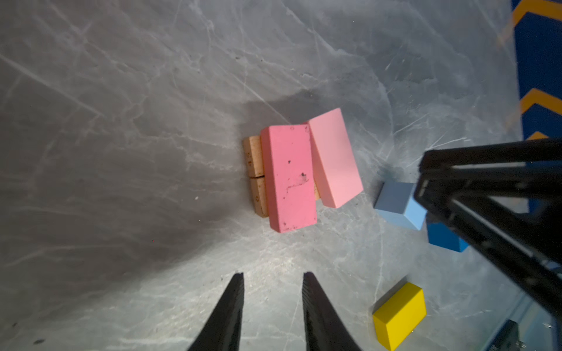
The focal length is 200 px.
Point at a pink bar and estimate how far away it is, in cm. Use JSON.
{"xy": [285, 140], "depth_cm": 11.9}
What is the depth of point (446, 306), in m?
0.25
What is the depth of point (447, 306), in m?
0.26
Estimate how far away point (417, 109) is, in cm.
22.5
